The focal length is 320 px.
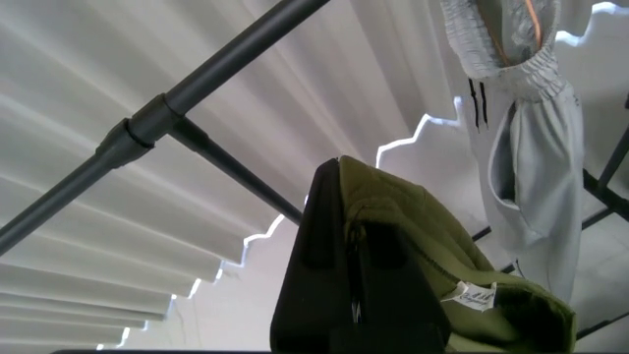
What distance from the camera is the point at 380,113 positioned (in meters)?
1.308

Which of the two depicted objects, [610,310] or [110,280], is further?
[110,280]

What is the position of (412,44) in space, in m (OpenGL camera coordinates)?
(0.349, 0.461, -1.103)

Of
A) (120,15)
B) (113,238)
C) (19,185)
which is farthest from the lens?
(113,238)

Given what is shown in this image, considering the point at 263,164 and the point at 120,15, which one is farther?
the point at 263,164

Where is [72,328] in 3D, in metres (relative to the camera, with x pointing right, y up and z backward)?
(-1.102, -0.698, -1.446)

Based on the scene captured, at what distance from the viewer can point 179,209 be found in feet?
4.045

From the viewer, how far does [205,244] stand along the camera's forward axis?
140.9 centimetres

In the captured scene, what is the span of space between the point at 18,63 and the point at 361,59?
0.910m

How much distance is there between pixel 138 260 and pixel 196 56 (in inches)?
35.19

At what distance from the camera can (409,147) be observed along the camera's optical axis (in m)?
1.454

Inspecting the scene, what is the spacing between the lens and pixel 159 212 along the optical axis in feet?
3.918

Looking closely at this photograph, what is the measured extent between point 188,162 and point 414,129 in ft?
3.216

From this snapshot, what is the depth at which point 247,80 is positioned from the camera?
3.170 ft

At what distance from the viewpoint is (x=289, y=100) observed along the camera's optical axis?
1.087 meters

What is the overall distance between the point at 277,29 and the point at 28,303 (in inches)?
61.68

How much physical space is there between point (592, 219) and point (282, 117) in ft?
3.492

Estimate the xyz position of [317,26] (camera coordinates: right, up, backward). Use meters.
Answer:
(0.018, 0.445, -0.934)

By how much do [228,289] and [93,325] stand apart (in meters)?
0.656

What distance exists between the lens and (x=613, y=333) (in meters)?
0.871

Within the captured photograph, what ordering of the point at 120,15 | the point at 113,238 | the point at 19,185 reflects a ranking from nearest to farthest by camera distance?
1. the point at 120,15
2. the point at 19,185
3. the point at 113,238

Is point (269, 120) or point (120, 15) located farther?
point (269, 120)

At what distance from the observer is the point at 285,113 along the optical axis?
111.4cm
